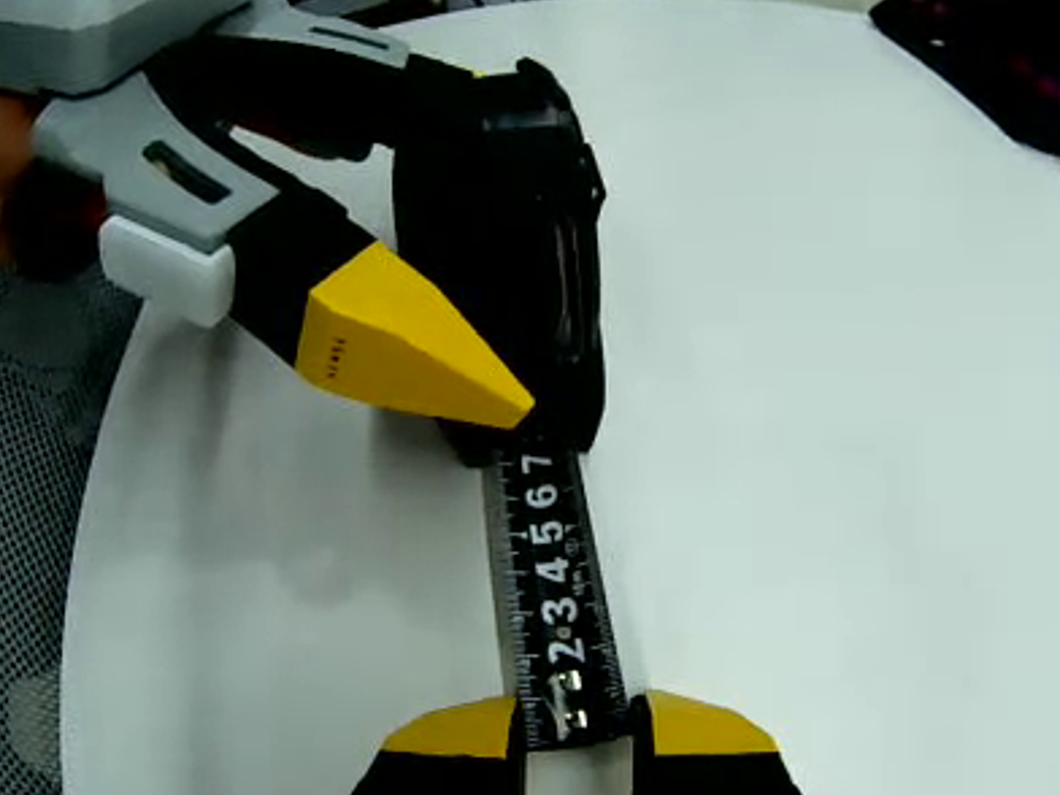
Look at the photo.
1. From this photo, how wide is the tape measure?
A. 1.2 centimetres
B. 2.3 centimetres
B. 2.3 centimetres
